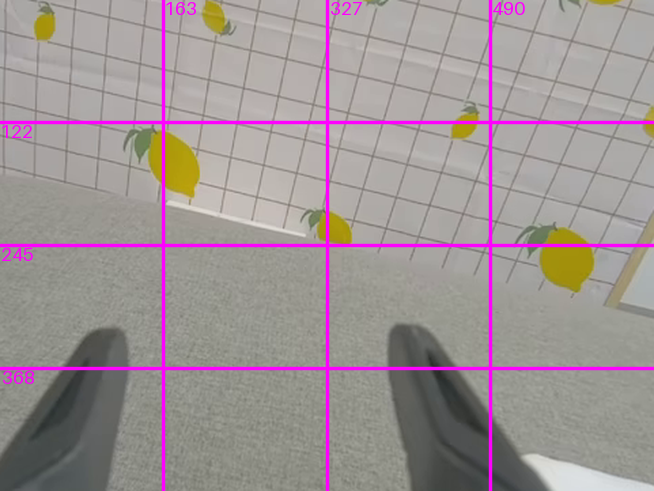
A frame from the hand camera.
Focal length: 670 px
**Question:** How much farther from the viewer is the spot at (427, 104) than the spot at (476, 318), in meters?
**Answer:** 0.511 m.

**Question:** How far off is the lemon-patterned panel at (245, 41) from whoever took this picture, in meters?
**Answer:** 0.901 m.

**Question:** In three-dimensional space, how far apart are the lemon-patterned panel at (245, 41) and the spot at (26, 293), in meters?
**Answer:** 0.638 m.

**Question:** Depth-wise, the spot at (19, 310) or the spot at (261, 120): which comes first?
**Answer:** The spot at (19, 310).

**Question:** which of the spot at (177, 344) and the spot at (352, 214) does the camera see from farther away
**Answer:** The spot at (352, 214).

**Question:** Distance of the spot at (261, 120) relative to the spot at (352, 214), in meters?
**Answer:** 0.190 m.

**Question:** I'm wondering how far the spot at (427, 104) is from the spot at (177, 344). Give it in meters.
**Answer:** 0.682 m.

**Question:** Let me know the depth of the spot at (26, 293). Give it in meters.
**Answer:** 0.337 m.

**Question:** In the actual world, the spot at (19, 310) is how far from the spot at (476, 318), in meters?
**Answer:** 0.266 m.

